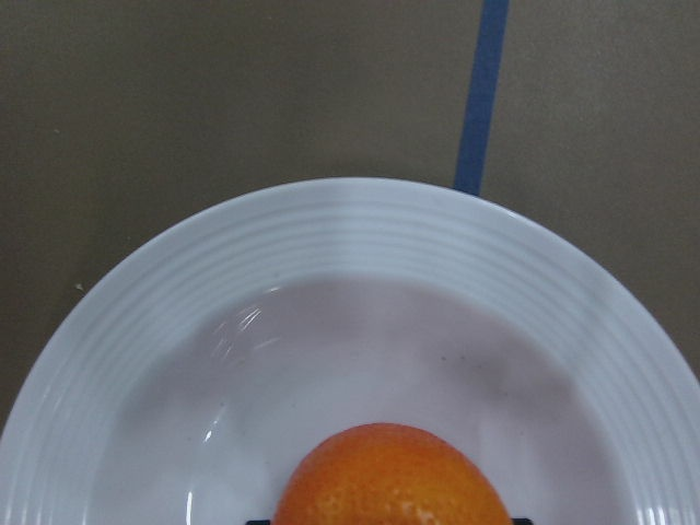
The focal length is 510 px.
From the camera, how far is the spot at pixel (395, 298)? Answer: 16.2 cm
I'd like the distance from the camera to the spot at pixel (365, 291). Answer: 16.2 cm
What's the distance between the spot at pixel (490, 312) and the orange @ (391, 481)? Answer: 5.9 cm
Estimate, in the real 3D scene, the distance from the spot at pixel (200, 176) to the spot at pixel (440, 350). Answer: 10.9 cm
